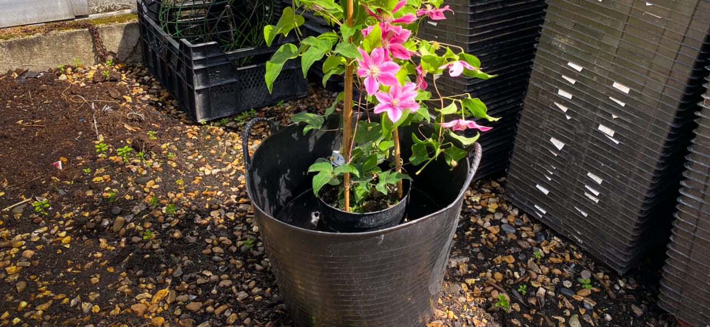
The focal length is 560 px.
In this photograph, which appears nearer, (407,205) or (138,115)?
(407,205)

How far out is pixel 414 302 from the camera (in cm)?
191

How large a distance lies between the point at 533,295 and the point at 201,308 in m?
1.34

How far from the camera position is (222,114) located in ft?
10.9

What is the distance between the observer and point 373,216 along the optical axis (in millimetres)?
1800

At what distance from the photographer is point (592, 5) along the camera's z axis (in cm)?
201

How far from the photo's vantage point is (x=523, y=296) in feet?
7.54

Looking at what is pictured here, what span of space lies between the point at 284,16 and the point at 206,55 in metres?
1.63

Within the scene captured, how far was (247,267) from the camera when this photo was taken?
242 centimetres

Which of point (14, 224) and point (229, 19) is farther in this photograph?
point (229, 19)

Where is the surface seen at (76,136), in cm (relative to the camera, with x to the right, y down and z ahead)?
(-154, -15, 312)

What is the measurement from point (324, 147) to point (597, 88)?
3.44 feet

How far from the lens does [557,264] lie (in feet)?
8.02

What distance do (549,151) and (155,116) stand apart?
2.25 meters

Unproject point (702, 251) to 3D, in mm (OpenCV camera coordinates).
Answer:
(1191, 302, 1936)

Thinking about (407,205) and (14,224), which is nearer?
(407,205)

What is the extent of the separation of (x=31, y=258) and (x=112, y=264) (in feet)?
1.15

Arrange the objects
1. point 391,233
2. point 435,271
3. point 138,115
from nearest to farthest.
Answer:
point 391,233 → point 435,271 → point 138,115

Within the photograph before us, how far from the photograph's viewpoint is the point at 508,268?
2.42 m

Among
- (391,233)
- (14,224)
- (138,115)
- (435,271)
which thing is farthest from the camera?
(138,115)

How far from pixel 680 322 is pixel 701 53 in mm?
1019

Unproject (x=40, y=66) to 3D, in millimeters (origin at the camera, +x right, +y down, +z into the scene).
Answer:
(-2073, -639, 3719)

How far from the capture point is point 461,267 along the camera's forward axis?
2422 millimetres
